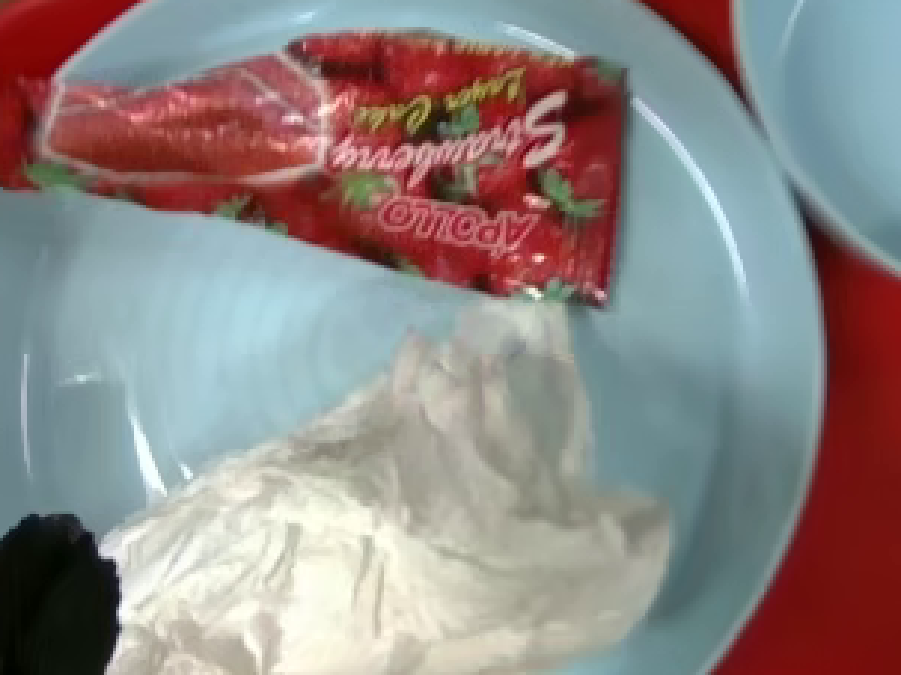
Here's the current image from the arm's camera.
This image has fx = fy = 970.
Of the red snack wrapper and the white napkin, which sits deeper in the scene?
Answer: The red snack wrapper is the farther one.
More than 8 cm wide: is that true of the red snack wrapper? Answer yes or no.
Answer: No
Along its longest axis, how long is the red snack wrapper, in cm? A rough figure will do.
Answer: Around 13 cm long.
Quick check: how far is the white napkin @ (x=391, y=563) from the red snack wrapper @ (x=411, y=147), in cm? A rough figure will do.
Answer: Looks like 9 cm.
